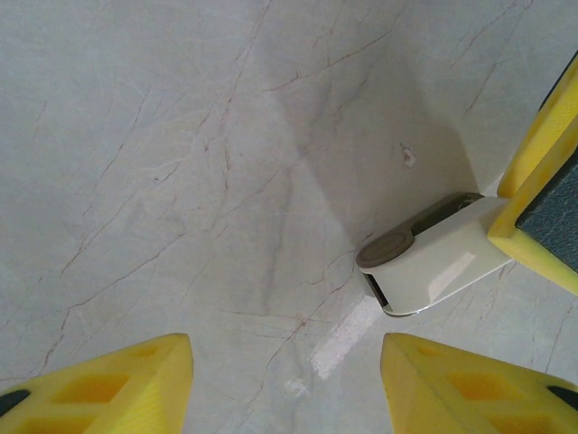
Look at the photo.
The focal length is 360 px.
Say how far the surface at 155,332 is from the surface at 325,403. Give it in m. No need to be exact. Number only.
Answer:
0.09
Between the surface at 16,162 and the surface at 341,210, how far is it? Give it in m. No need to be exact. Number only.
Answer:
0.14
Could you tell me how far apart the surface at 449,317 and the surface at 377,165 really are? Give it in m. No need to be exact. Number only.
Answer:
0.08
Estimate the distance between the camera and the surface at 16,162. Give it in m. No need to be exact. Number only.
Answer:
0.15
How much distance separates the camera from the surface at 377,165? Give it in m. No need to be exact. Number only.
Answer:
0.16
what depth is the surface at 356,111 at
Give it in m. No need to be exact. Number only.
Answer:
0.15
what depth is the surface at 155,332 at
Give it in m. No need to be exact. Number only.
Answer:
0.16
